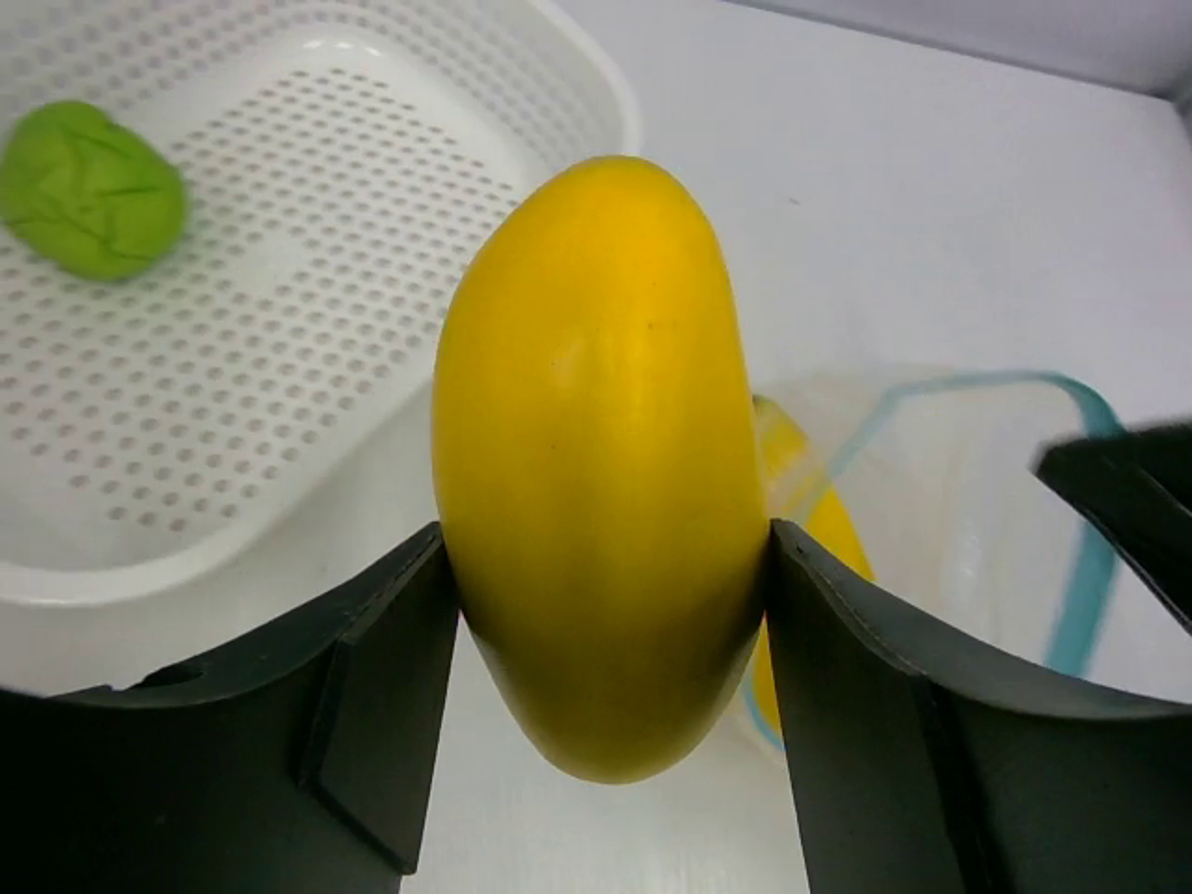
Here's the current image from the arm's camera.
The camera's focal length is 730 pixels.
How big is the yellow-orange oval fruit along its longest side?

10 centimetres.

Before the grasp: does the yellow-orange oval fruit fit within a 2 centimetres grip aperture? (Y/N)

N.

The white perforated basket @ (338,319) to the yellow-orange oval fruit @ (602,447), how far?

30 centimetres.

Who's farther from the camera here, the yellow-orange oval fruit or the white perforated basket?

The white perforated basket.

